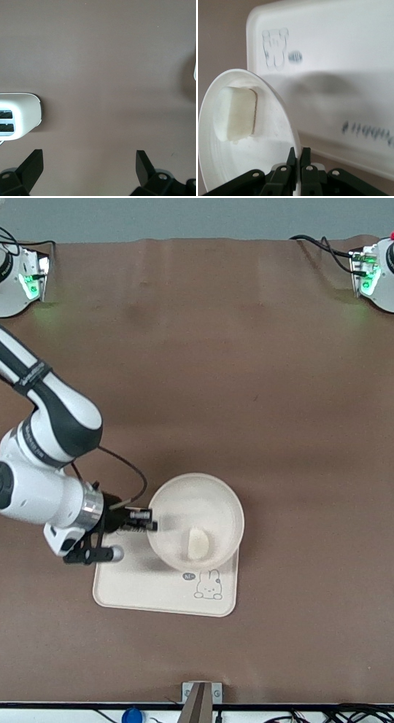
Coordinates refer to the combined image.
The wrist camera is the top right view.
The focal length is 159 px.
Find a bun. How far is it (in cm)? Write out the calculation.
Pixel: (234, 112)
Endpoints: (231, 141), (237, 87)
Apparent size = √((237 − 231)² + (141 − 87)²) = 54 px
Real size ≈ 6.6 cm
Distance from the camera = focal length × real size ÷ apparent size = 159 × 6.6 ÷ 54 = 19.4 cm
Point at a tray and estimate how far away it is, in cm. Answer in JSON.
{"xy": [354, 61], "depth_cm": 20.4}
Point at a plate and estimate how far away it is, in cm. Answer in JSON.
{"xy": [240, 164], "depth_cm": 21.9}
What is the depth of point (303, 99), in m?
0.254
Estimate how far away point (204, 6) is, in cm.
36.7
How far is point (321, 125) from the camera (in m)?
0.243
